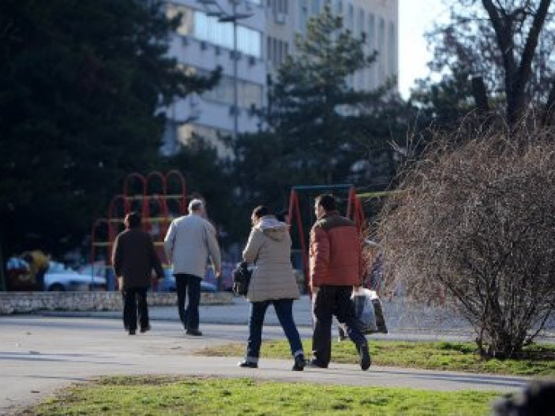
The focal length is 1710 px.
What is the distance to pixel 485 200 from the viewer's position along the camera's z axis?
1608 cm

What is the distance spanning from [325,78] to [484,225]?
2389 inches

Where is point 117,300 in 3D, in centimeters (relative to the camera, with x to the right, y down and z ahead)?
(-302, 174, 3216)

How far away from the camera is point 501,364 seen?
1627 centimetres

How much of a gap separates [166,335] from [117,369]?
642cm

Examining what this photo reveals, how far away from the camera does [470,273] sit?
53.3 ft

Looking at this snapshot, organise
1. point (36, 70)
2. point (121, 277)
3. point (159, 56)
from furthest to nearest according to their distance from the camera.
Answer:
point (159, 56) > point (36, 70) > point (121, 277)

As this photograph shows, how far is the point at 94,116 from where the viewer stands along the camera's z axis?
49.9m

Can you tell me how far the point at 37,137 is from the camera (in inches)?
1877

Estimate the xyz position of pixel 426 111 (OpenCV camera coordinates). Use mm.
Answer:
(3408, -2200, 39093)

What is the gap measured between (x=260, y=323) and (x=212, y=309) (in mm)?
15469

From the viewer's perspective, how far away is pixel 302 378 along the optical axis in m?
14.7

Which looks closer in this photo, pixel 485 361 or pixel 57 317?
pixel 485 361

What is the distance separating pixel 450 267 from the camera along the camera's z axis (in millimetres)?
16155

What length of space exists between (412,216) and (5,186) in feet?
99.0

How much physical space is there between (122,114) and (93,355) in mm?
33795

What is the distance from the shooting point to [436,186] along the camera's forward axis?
16404 mm

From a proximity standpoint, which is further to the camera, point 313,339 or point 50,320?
point 50,320

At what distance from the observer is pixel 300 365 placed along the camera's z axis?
15752mm

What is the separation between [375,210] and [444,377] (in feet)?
18.5

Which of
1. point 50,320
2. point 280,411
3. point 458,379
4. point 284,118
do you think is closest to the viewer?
point 280,411

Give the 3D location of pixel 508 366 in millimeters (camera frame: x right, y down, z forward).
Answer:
(2170, 1489, 16066)

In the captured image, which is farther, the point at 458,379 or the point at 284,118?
the point at 284,118
